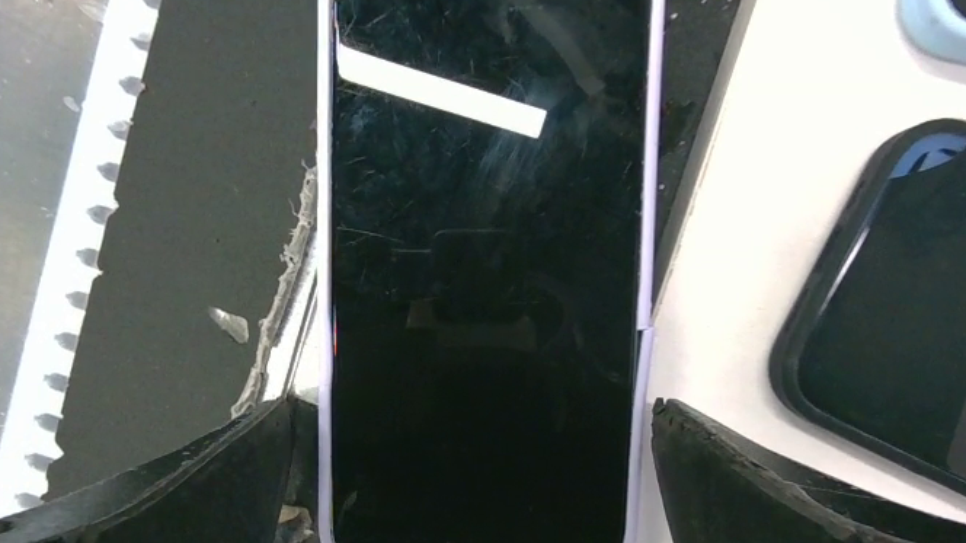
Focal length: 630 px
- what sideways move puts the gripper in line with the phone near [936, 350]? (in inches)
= 4.2 to the right
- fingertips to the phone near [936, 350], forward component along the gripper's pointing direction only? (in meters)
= 0.008
